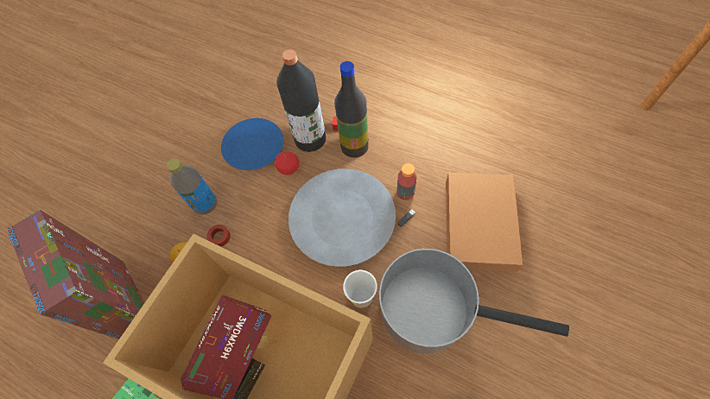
* **farther target (the plate located at <252, 143>, the bottle located at <351, 114>):** the plate
* **3D distance between the plate located at <252, 143> and the box located at <225, 349>:** 584 millimetres
* **dist point <234, 173> to the bottle located at <351, 114>:** 376 millimetres
* **farther target (the box located at <225, 349>, point <604, 313>):** point <604, 313>
